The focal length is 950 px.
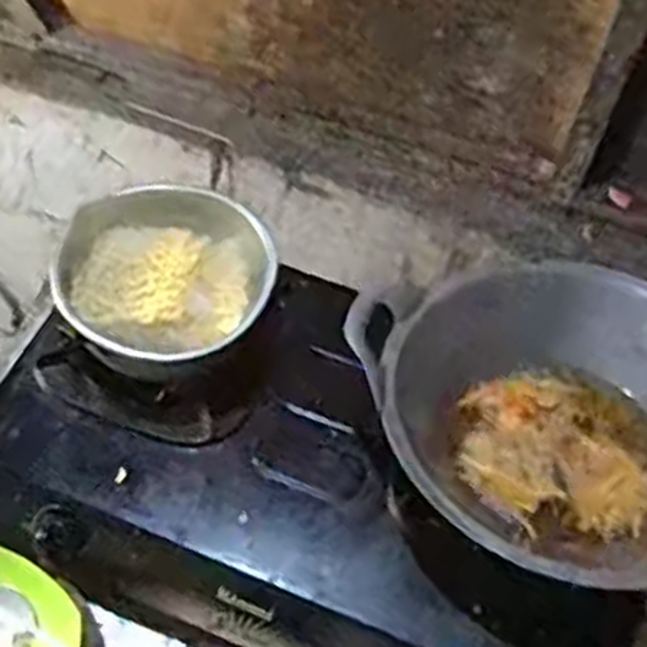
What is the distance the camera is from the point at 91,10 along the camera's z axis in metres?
1.148

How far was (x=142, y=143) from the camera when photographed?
1172mm

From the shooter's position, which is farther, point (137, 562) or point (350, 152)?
point (350, 152)

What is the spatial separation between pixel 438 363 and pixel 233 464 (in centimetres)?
20.7

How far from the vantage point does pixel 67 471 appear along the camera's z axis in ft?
2.776

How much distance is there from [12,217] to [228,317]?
616mm

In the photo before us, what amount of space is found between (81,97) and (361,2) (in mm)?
375

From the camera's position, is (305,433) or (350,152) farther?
(350,152)

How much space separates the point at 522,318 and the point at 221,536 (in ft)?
1.085

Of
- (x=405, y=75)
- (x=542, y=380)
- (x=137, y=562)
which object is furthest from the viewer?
(x=405, y=75)

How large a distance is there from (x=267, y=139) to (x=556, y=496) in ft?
1.759

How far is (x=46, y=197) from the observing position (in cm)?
127.4

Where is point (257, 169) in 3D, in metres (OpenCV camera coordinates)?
(-0.077, -0.174, 1.113)

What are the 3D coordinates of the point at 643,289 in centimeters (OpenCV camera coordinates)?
(27.5, -2.7, 86.3)

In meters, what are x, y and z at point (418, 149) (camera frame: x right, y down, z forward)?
(0.099, -0.184, 1.063)

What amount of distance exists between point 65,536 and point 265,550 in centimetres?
17.3

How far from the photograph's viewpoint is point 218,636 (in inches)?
31.34

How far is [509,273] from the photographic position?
34.38 inches

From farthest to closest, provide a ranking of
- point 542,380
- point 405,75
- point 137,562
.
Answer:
point 405,75, point 542,380, point 137,562

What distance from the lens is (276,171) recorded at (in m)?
1.106

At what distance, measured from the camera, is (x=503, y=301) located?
2.873ft

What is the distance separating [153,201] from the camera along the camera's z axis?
0.906 meters
